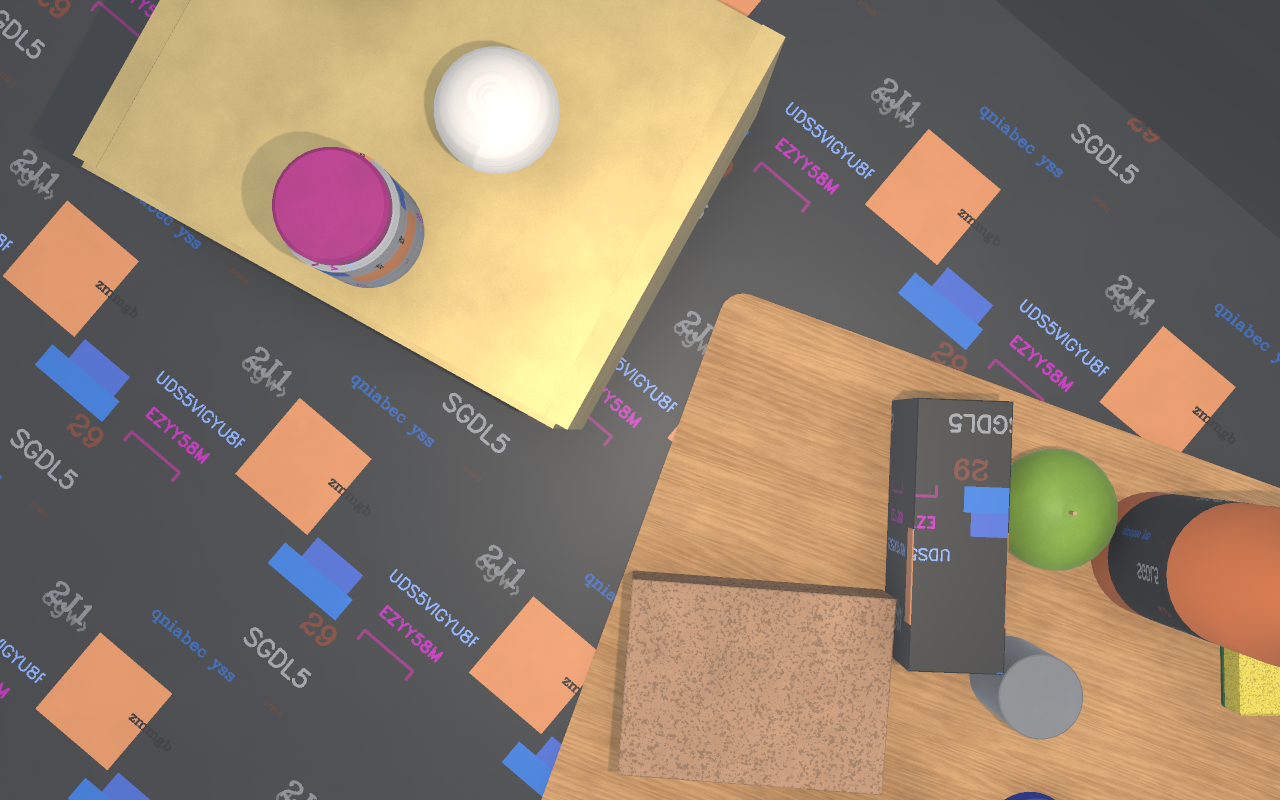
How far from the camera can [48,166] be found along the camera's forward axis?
1077mm

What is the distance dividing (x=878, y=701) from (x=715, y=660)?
0.112m

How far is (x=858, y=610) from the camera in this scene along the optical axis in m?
1.006

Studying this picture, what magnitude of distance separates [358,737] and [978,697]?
0.437 m

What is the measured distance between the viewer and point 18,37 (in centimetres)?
107.9

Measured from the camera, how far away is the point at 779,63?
1.078 metres

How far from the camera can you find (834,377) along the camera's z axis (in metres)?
1.072

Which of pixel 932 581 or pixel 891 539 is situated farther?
pixel 891 539

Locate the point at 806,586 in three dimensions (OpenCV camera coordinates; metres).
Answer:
(0.115, 0.129, 1.048)

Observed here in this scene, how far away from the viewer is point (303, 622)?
1.071m

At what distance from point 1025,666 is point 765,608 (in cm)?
17.2

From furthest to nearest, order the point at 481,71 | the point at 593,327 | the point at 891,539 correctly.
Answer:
the point at 891,539 > the point at 593,327 > the point at 481,71

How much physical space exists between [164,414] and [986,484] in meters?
0.571

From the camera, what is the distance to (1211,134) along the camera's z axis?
121.8cm

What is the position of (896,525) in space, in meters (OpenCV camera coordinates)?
(0.175, 0.086, 1.032)

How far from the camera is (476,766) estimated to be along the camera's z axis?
3.509ft

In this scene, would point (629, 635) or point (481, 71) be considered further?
point (629, 635)
